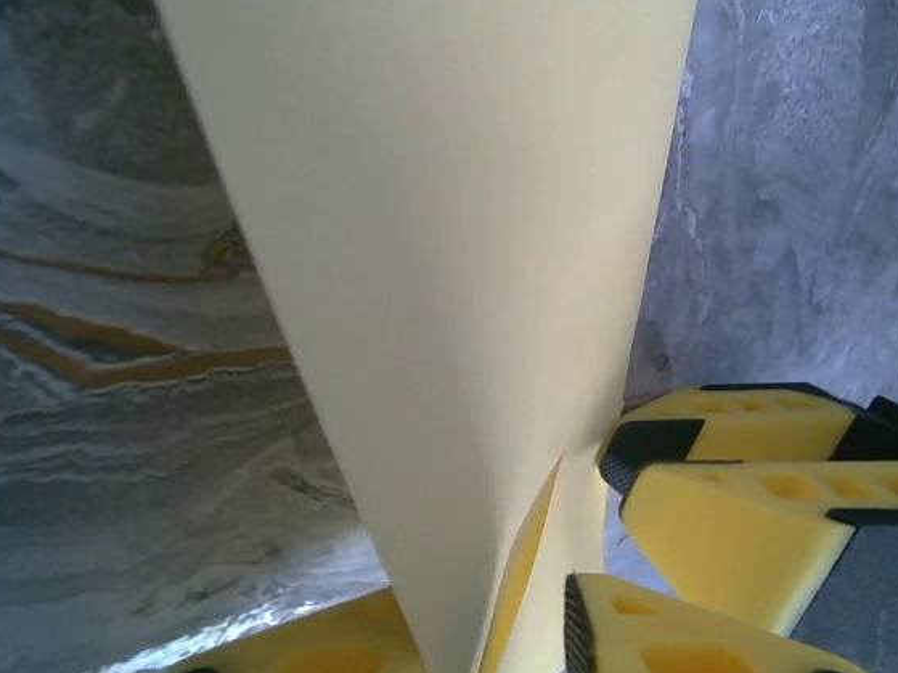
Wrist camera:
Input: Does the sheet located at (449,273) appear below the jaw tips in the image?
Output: No.
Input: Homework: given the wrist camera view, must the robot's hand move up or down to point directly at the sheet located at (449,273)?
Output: Up.
